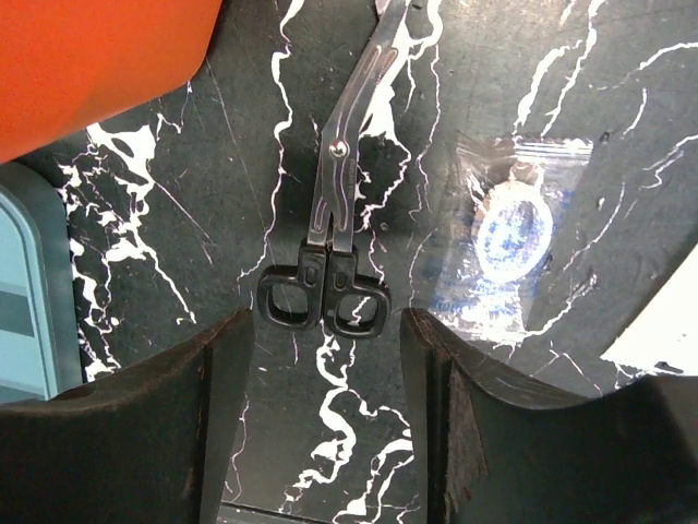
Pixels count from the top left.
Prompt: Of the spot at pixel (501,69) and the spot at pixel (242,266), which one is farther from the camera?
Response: The spot at pixel (242,266).

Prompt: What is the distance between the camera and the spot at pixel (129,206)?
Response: 7.3 inches.

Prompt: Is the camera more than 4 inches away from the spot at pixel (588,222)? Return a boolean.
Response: True

